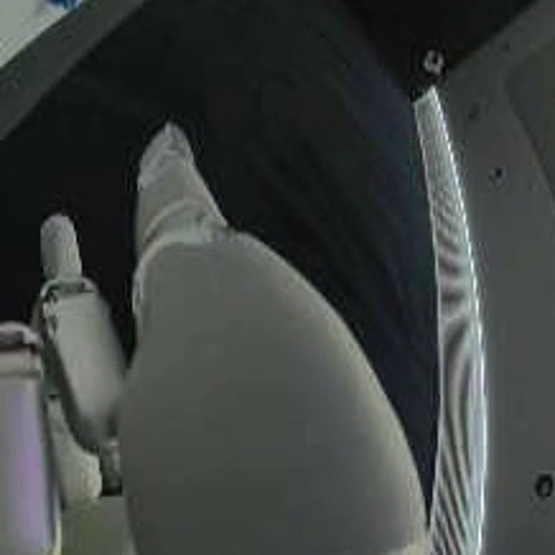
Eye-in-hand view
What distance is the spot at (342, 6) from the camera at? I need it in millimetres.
approximately 2323 mm
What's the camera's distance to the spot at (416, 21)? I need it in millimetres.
approximately 2453 mm
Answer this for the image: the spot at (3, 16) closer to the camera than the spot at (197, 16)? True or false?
true
